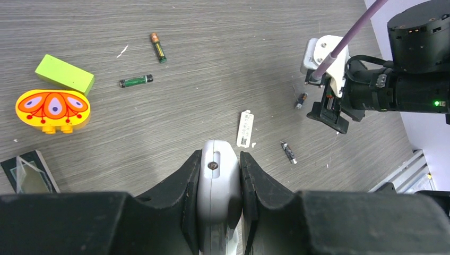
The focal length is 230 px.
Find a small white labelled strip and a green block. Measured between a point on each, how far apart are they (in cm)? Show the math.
Small white labelled strip: at (244, 128), depth: about 37.9 cm
Green block: at (65, 74), depth: about 25.3 cm
Offset across the image: about 21.9 cm
Depth offset = 37.9 - 25.3 = 12.6 cm
Distance = sqrt(offset across the image^2 + depth offset^2) = sqrt(21.9^2 + 12.6^2) = 25.3 cm
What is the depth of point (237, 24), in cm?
41.2
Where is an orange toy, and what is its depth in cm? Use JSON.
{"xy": [52, 108], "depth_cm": 23.6}
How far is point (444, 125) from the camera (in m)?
0.597
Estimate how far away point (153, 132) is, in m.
0.313
